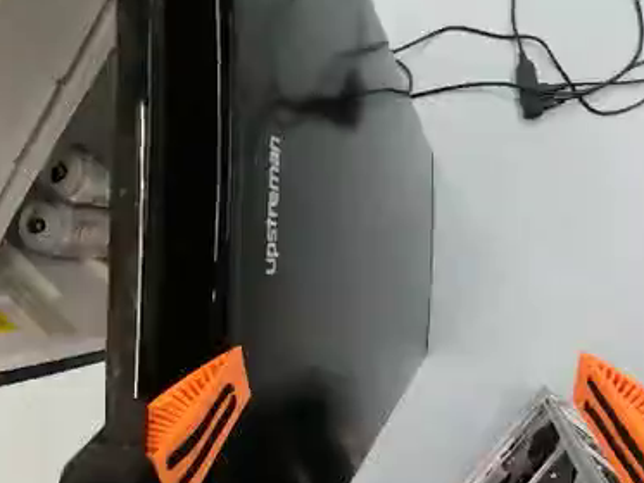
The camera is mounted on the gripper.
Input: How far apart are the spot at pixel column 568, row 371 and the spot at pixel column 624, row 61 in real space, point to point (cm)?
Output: The distance is about 68 cm.
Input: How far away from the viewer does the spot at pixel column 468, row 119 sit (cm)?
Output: 91 cm from the camera.
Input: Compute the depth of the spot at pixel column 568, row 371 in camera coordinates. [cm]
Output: I'd say 79 cm.
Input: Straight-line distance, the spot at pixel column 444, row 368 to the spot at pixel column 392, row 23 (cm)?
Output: Somewhere around 82 cm.
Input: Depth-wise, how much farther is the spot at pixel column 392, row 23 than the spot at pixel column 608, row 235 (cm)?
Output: By about 22 cm.
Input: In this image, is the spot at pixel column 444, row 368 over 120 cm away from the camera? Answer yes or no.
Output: no
